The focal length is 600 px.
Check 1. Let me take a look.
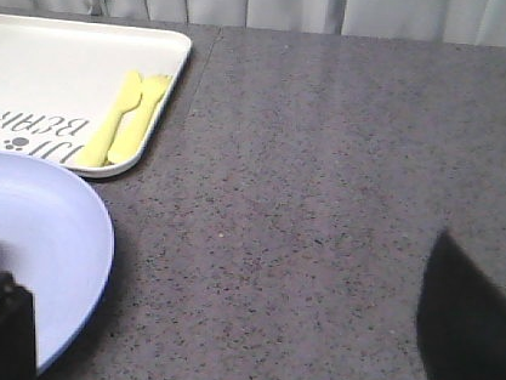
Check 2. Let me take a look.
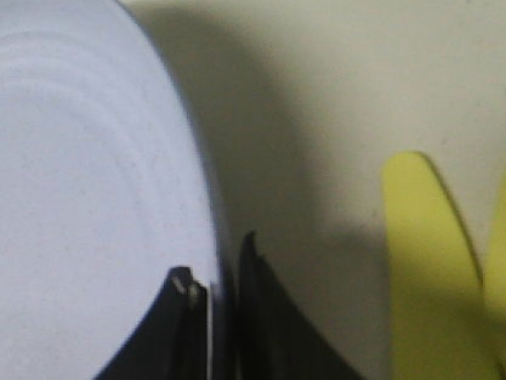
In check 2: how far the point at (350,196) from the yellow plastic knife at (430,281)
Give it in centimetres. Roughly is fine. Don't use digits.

three centimetres

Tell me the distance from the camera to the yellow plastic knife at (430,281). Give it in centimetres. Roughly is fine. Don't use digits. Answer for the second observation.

fourteen centimetres

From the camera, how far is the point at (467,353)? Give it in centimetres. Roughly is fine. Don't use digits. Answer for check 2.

thirteen centimetres

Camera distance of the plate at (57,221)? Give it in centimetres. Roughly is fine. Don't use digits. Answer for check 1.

forty-one centimetres

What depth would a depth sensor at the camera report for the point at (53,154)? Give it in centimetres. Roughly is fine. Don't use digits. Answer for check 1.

forty-eight centimetres

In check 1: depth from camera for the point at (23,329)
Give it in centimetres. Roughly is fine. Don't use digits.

eleven centimetres

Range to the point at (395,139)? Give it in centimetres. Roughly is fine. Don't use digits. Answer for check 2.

sixteen centimetres

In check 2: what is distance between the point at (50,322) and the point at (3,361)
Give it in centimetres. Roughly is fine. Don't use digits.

two centimetres

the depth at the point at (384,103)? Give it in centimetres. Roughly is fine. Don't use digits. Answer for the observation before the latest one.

fifty-seven centimetres

